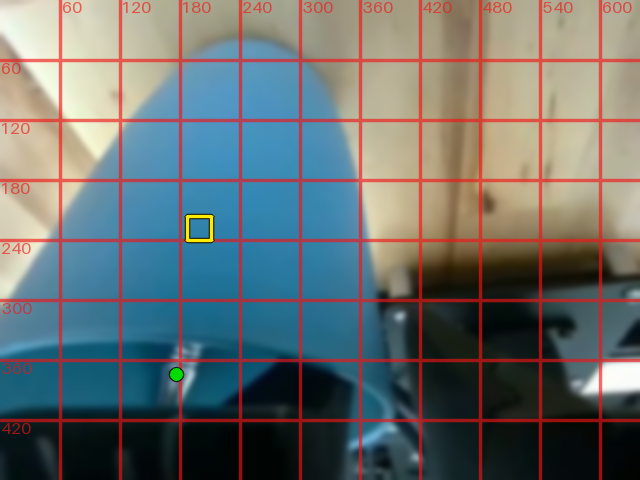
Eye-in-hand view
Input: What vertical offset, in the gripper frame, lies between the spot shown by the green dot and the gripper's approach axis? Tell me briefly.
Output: Just 1.9 cm down.
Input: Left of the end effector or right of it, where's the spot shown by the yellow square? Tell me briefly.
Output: Left, judging by the image.
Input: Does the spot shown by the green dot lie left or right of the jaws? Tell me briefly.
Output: That's left.
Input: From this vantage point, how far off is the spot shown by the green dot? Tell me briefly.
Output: I'd say 11.7 cm.
